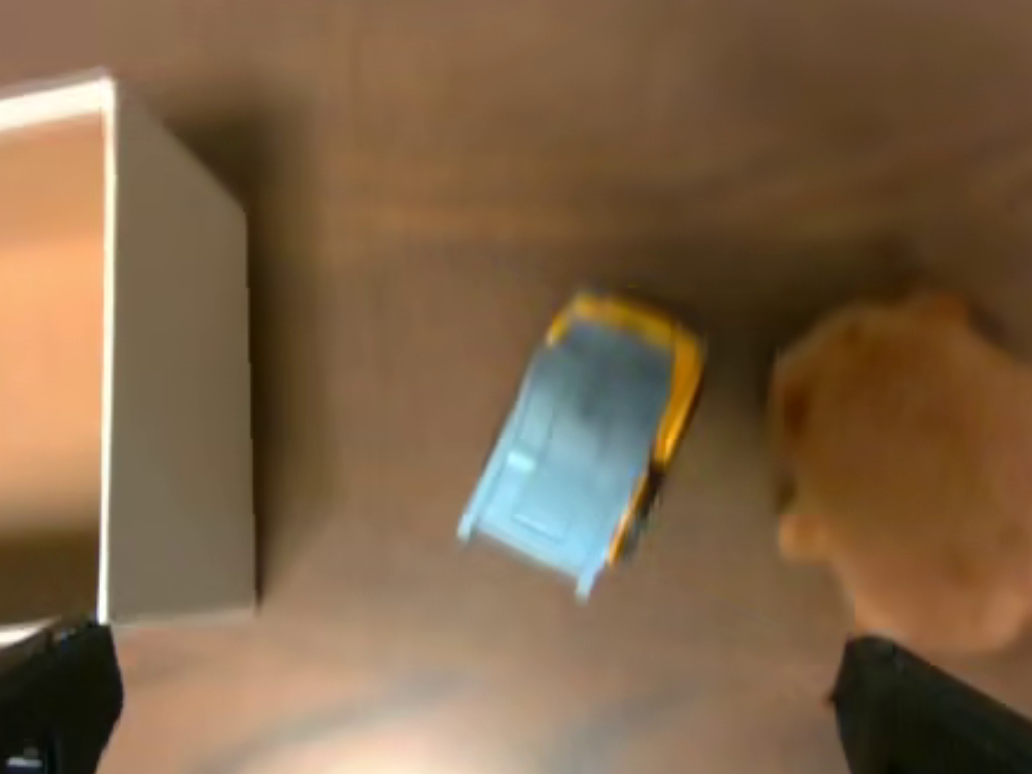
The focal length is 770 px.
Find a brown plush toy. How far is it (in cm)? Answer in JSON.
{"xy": [957, 506], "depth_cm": 21.1}
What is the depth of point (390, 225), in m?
0.34
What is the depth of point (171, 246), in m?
0.28
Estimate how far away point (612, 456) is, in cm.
23.7
